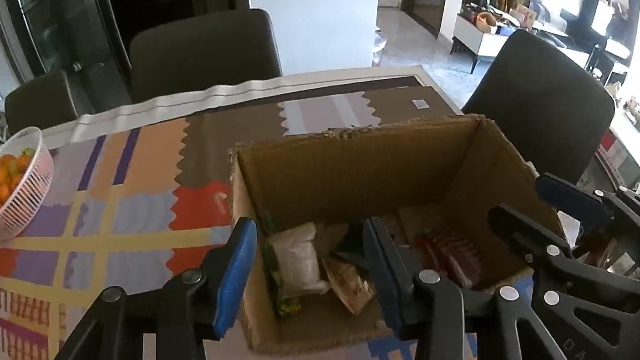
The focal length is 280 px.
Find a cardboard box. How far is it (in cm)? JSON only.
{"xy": [358, 171], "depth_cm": 24.6}
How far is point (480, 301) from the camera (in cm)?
6.2
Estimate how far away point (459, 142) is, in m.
0.24
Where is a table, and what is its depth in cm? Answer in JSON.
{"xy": [99, 208], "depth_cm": 33.6}
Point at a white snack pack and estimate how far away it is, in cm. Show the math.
Position in the image: (298, 260)
Edges: (277, 266), (317, 257)
Apparent span = √((317 − 277)² + (266 − 257)²) = 41 px
Real span ≈ 3.6 cm
Distance = focal length × real span ÷ apparent span = 280 × 3.6 ÷ 41 = 24.6 cm
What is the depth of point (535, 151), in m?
0.54
